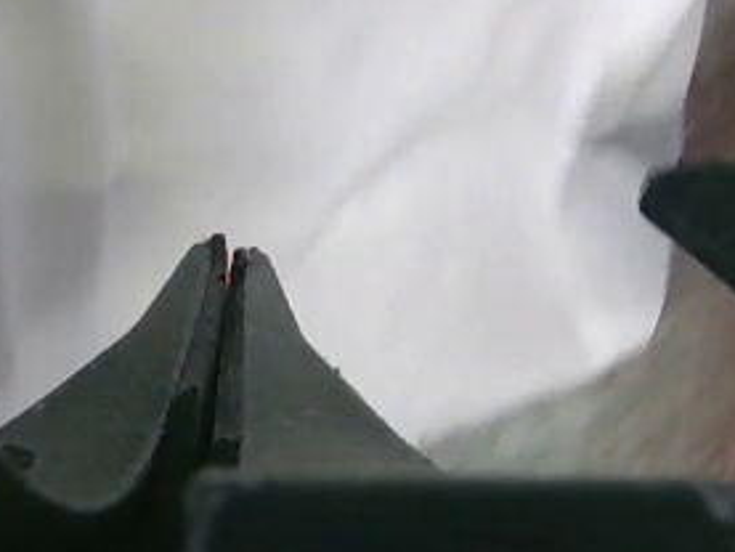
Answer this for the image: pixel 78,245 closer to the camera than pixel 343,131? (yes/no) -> yes
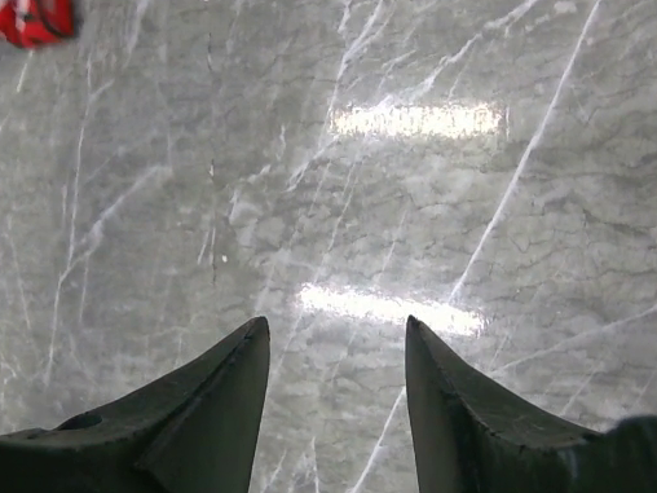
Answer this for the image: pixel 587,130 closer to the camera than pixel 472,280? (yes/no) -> yes
